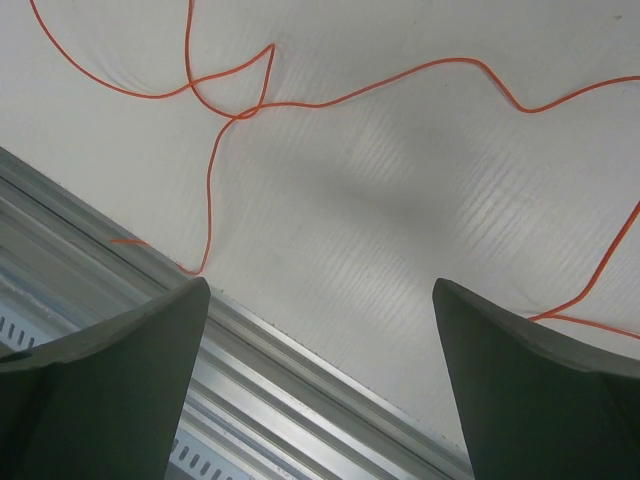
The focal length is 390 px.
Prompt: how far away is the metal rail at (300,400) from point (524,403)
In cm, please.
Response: 22.9 cm

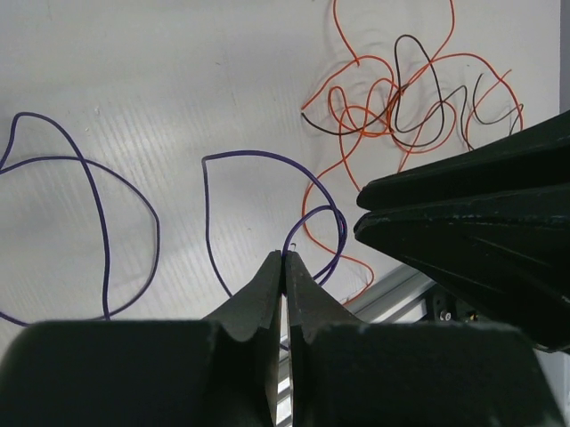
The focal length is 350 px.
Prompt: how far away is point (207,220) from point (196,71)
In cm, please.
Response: 10.1 cm

